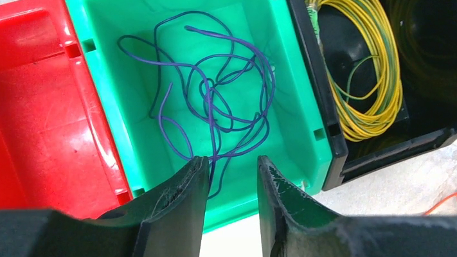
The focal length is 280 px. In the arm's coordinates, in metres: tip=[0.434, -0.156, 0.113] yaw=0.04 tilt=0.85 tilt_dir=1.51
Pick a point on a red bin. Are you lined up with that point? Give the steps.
Red bin: at (46, 164)
Spot straight below the gripper: (225, 145)
Error right in the image ≈ -0.147 m
Error up in the image ≈ -0.015 m
Image right, in the arm's axes = (cos(yaw), sin(yaw)) = (cos(0.04), sin(0.04)) = (0.999, 0.040)
Image up, in the arm's axes = (-sin(yaw), cos(yaw)) = (-0.040, 0.999)
Move = error right × image right + error up × image up = -0.147 × (0.999, 0.040) + (-0.015) × (-0.040, 0.999) = (-0.146, -0.021) m
Goal = tip + move = (0.434, -0.156) + (-0.146, -0.021) = (0.288, -0.177) m
Length of the move = √((-0.146)² + (-0.021)²) = 0.148 m
Lined up (within 0.02 m)? 0.148 ≥ 0.02, so no
